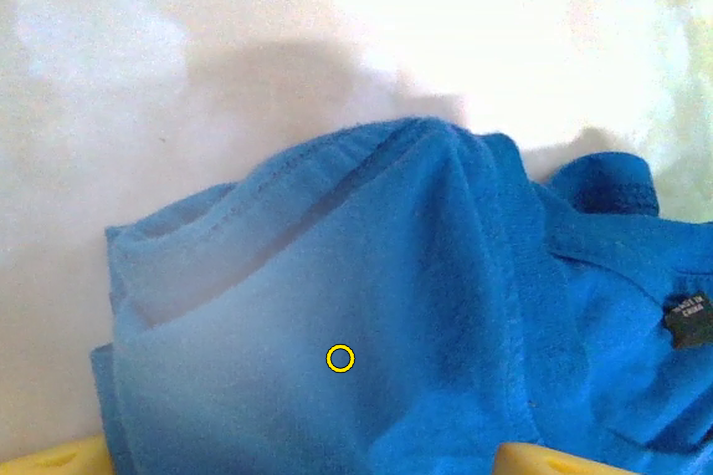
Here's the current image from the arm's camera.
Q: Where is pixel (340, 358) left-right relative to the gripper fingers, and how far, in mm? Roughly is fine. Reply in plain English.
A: Lining my fingers up with pixel (340, 358) takes a sideways move of 5 mm to the right.
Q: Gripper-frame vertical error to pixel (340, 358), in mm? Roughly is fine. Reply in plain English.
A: In the end effector's frame, pixel (340, 358)'s up/down displacement from the approach line is 24 mm up.
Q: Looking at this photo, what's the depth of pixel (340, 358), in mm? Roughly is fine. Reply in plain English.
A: The distance between the camera and pixel (340, 358) comes out to 84 mm.
